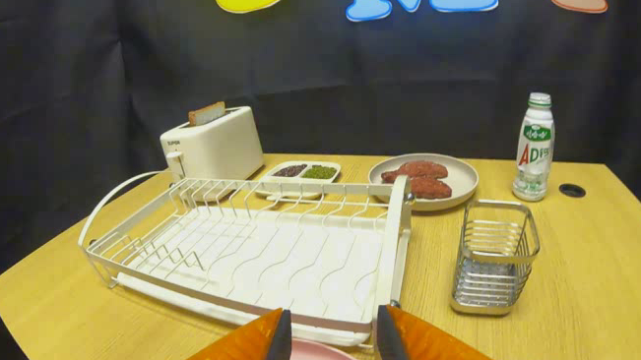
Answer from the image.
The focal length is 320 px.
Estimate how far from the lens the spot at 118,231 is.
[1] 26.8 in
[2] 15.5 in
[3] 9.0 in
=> [2] 15.5 in
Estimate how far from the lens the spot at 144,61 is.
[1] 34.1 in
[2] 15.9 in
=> [1] 34.1 in
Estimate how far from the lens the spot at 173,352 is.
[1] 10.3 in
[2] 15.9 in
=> [1] 10.3 in
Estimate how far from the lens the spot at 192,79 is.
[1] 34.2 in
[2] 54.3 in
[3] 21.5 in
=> [1] 34.2 in
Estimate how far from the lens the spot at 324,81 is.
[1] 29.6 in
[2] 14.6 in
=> [1] 29.6 in
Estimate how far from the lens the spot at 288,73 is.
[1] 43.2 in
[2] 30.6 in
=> [2] 30.6 in
